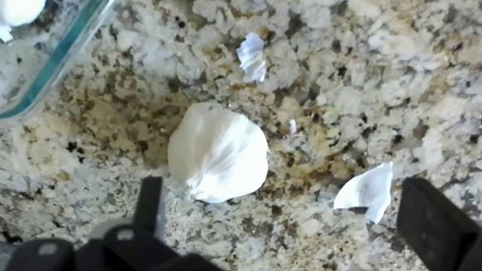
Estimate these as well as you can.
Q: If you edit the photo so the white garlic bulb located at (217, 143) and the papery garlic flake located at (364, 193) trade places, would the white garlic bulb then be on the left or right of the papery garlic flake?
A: right
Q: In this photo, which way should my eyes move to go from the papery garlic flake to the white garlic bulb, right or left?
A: left
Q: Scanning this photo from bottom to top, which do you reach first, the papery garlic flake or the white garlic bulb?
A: the papery garlic flake
